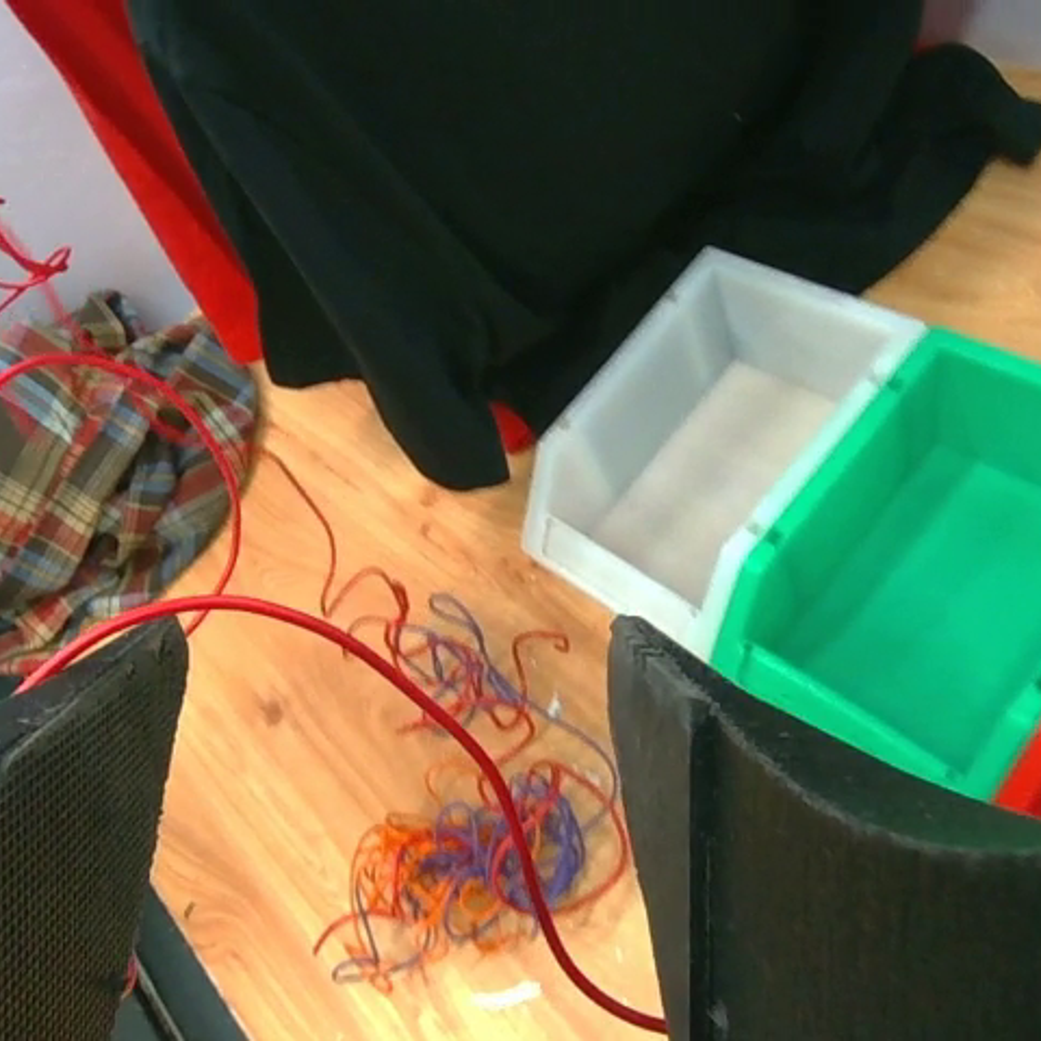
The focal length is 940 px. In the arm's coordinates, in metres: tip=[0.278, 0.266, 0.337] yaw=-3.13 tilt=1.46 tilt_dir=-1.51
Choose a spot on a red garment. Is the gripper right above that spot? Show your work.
Red garment: pixel (83, 53)
Spot straight below the gripper: (712, 945)
Error right in the picture ≈ -0.165 m
Error up in the picture ≈ 0.312 m
Picture right, in the arm's axes = (cos(yaw), sin(yaw)) = (cos(-3.13), sin(-3.13)) = (-1.000, -0.012)
Picture up, in the arm's axes = (-sin(yaw), cos(yaw)) = (0.012, -1.000)
Move = error right · picture right + error up · picture up = -0.165 · (-1.000, -0.012) + 0.312 · (0.012, -1.000) = (0.169, -0.310) m
New position = tip + move = (0.278, 0.266) + (0.169, -0.310) = (0.447, -0.044) m
Length of the move = √(0.169² + (-0.310)²) = 0.353 m
Lined up (within 0.02 m)? 0.353 ≥ 0.02, so no
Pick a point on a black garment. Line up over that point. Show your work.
Black garment: pixel (480, 161)
Spot straight below the gripper: (712, 945)
Error right in the picture ≈ -0.024 m
Error up in the picture ≈ 0.284 m
Picture right, in the arm's axes = (cos(yaw), sin(yaw)) = (cos(-3.13), sin(-3.13)) = (-1.000, -0.012)
Picture up, in the arm's axes = (-sin(yaw), cos(yaw)) = (0.012, -1.000)
Move = error right · picture right + error up · picture up = -0.024 · (-1.000, -0.012) + 0.284 · (0.012, -1.000) = (0.027, -0.284) m
New position = tip + move = (0.278, 0.266) + (0.027, -0.284) = (0.305, -0.018) m
Length of the move = √(0.027² + (-0.284)²) = 0.285 m
Lined up before the move (within 0.02 m)? 0.285 ≥ 0.02, so no
